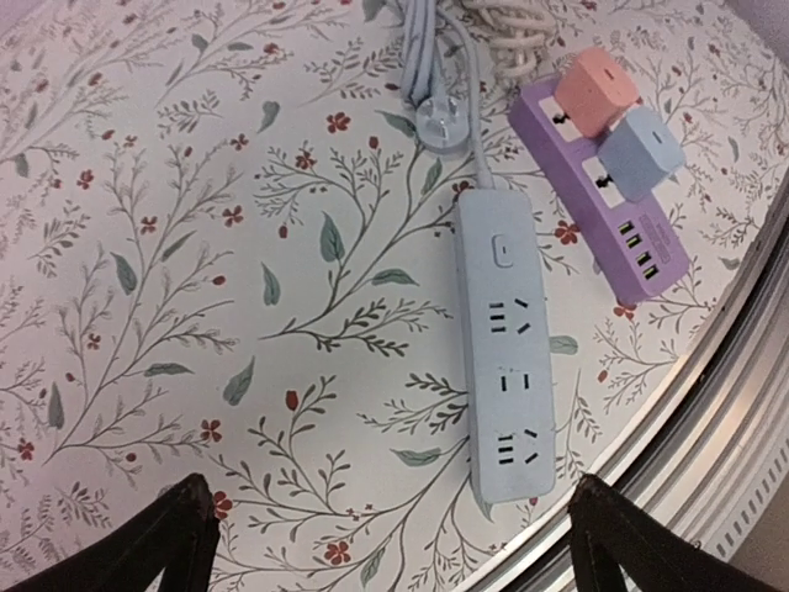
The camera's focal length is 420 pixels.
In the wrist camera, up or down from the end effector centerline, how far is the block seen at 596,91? 10 cm up
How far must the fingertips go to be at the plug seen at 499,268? about 16 cm
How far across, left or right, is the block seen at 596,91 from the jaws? 12 cm right
